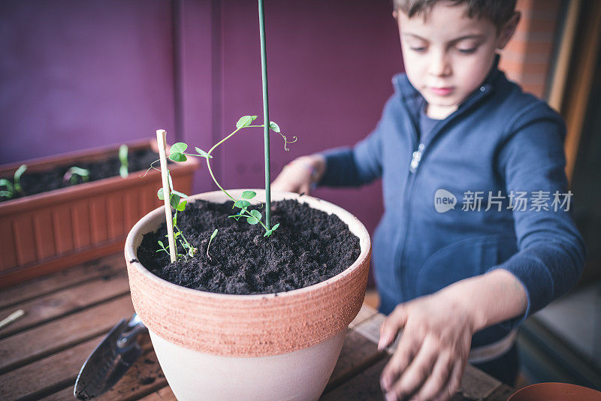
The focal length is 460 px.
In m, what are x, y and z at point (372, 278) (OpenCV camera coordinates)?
(0.41, 0.44, 2.61)

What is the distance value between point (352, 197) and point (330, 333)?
1.76 m

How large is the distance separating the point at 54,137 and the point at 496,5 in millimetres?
1426

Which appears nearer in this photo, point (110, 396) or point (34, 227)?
point (110, 396)

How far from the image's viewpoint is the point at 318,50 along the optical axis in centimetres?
199

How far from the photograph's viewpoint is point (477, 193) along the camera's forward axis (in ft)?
3.49

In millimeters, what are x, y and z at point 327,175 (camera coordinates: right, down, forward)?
(75, -71, 1289)

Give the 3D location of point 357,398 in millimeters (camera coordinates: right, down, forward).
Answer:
(93, 323, 746)

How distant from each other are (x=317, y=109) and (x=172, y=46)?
2.23 ft

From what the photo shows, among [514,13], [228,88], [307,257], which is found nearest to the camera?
[307,257]

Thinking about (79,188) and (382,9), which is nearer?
(79,188)

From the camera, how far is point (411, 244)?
1188mm

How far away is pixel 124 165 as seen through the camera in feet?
4.17

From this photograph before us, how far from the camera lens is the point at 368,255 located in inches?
25.0

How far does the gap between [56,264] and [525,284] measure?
97 cm

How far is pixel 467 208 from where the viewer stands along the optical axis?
3.57ft

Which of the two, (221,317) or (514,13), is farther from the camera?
(514,13)

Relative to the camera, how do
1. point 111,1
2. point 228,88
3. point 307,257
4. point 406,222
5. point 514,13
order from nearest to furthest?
point 307,257
point 514,13
point 406,222
point 111,1
point 228,88

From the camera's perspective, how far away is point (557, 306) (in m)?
2.39

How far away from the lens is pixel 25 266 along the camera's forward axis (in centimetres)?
100

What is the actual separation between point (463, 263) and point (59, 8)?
4.72 ft

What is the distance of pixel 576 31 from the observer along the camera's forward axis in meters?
2.03

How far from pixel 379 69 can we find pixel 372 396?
1.71m
